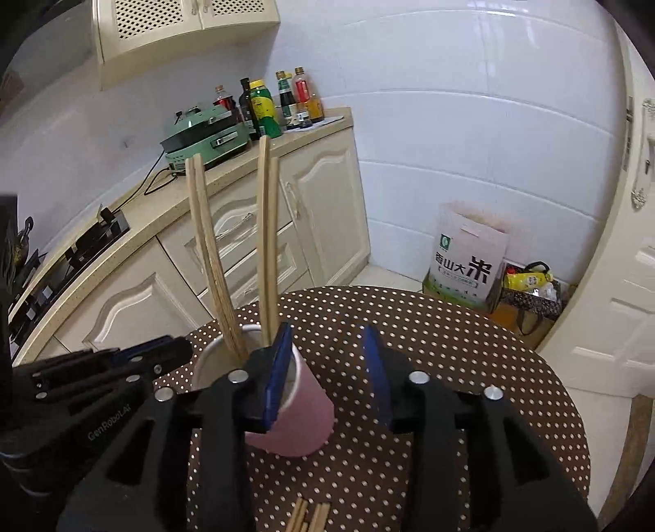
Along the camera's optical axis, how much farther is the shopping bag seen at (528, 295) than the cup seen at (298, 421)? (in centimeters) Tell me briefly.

By about 49.6 cm.

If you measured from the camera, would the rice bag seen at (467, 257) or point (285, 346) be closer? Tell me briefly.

Point (285, 346).

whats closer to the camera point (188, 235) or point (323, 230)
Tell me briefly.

point (188, 235)

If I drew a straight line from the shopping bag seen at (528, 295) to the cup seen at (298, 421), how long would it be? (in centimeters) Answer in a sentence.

It comes to 83.7 cm.

